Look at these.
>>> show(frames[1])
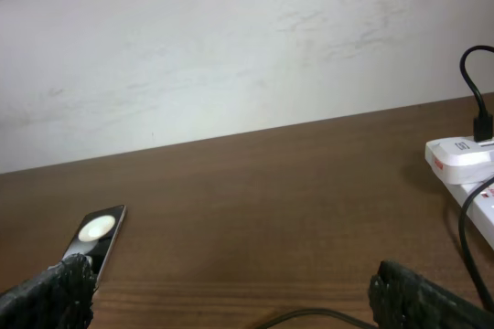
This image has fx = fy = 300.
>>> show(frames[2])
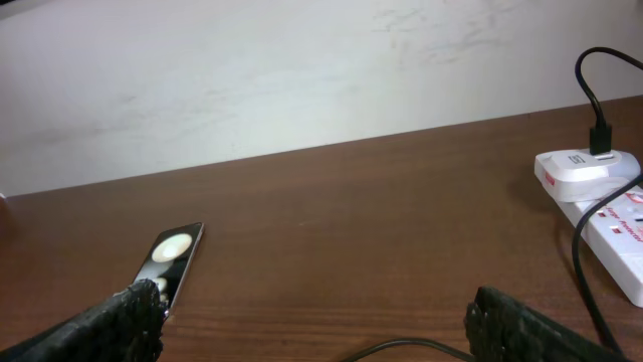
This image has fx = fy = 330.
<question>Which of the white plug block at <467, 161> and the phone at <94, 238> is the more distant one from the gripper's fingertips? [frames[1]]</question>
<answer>the phone</answer>
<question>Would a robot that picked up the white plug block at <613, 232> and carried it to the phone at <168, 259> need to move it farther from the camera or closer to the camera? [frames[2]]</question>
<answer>farther</answer>
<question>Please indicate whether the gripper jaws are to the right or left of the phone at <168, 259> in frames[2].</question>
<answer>right</answer>
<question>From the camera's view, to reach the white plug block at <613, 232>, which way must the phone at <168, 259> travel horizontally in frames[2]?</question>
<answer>right</answer>
